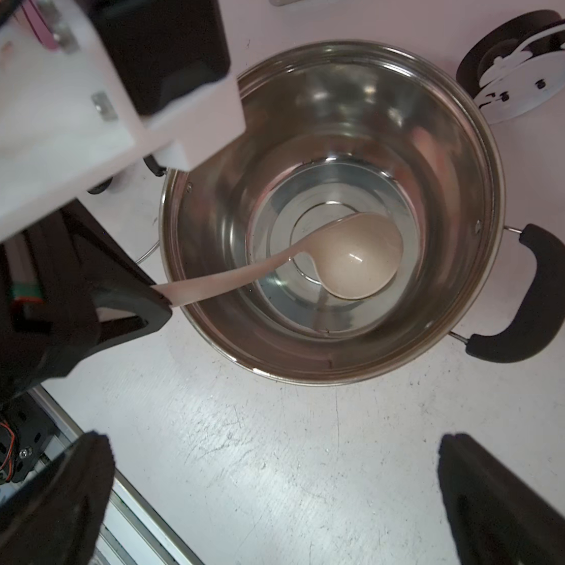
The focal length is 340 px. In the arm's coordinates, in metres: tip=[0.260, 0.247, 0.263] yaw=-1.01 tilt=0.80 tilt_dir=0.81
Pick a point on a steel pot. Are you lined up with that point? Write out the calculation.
Steel pot: pixel (367, 134)
Where the gripper would land if lowered vertically: (344, 398)
Offset right in the picture ≈ 0.036 m
Offset up in the picture ≈ 0.234 m
Picture right, in the arm's axes = (cos(yaw), sin(yaw)) = (cos(-1.01), sin(-1.01)) = (0.532, -0.847)
Picture up, in the arm's axes = (-sin(yaw), cos(yaw)) = (0.847, 0.532)
Move = offset right × picture right + offset up × picture up = 0.036 × (0.532, -0.847) + 0.234 × (0.847, 0.532) = (0.217, 0.094) m
Goal = tip + move = (0.260, 0.247) + (0.217, 0.094) = (0.477, 0.341) m
Length of the move = √(0.217² + 0.094²) = 0.236 m
Lined up (within 0.02 m)? 0.236 ≥ 0.02, so no
